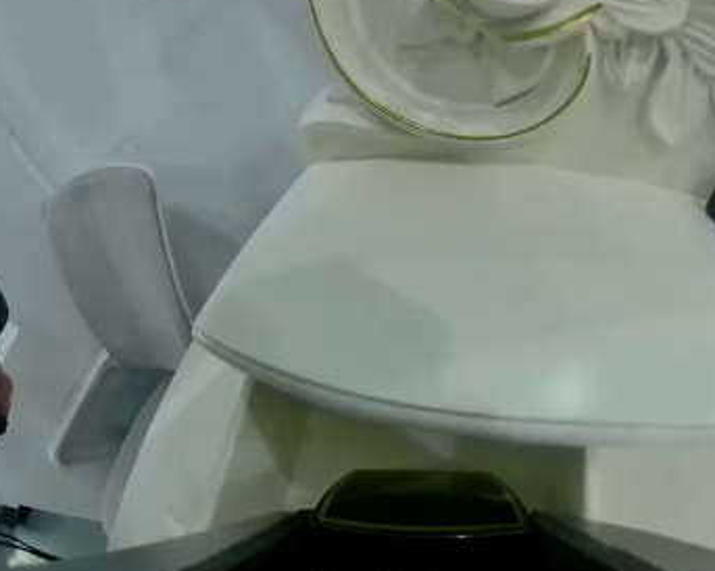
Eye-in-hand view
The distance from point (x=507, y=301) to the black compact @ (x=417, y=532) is 77 mm.
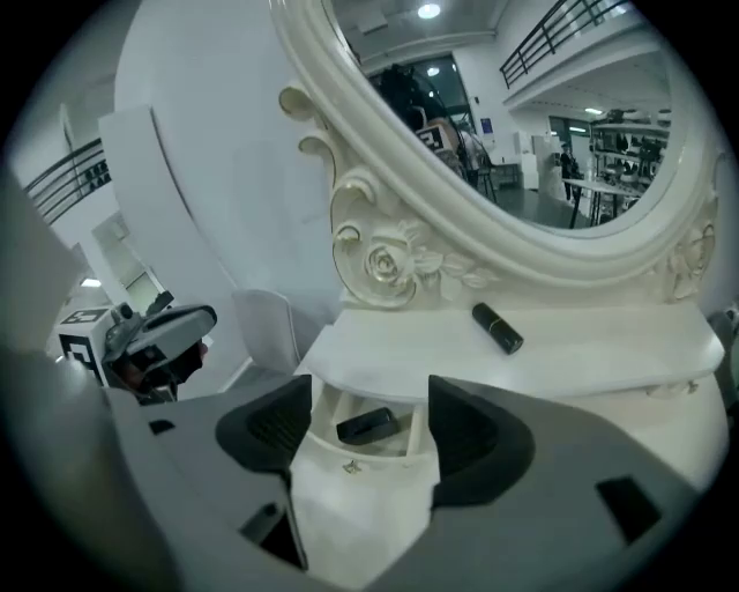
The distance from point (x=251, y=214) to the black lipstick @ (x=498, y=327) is 545 mm.
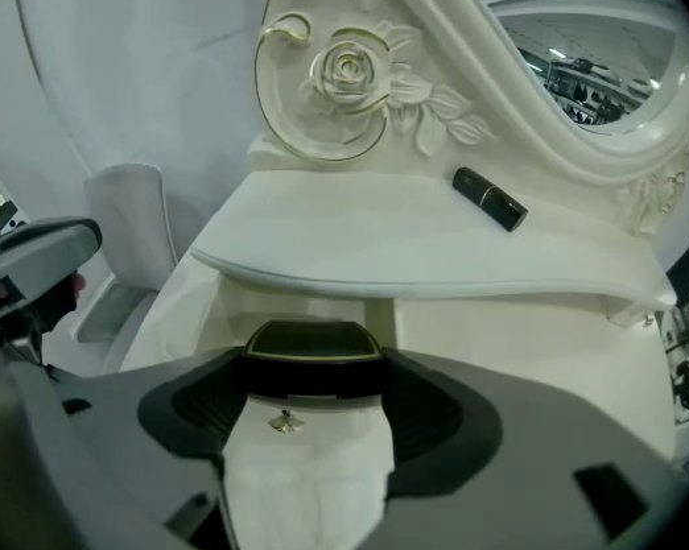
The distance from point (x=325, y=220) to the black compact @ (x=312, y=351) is 100 mm.
